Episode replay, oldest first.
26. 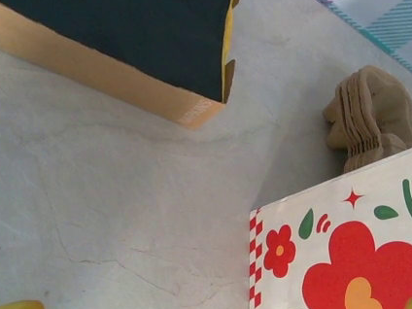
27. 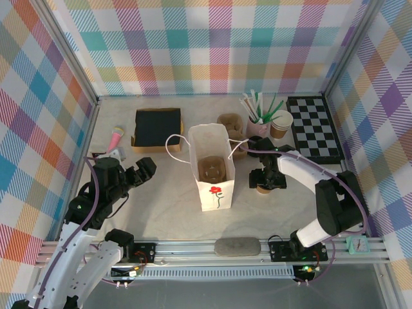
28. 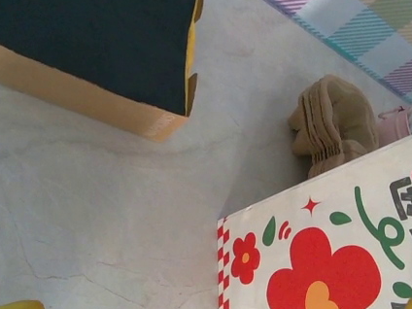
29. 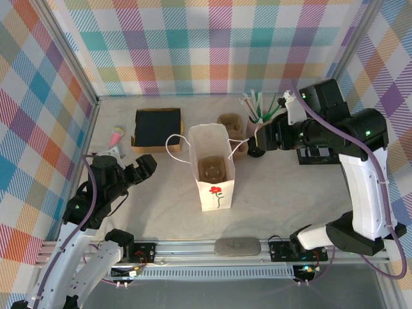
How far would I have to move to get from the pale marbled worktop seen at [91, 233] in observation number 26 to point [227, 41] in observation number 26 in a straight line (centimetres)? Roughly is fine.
about 24 cm
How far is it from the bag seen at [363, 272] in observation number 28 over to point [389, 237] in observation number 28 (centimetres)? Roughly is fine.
about 3 cm
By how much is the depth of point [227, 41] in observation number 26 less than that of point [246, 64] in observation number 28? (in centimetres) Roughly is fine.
12 cm
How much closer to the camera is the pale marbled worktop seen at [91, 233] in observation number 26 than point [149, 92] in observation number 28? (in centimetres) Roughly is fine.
6 cm
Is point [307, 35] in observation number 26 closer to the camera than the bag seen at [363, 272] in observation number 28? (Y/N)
N
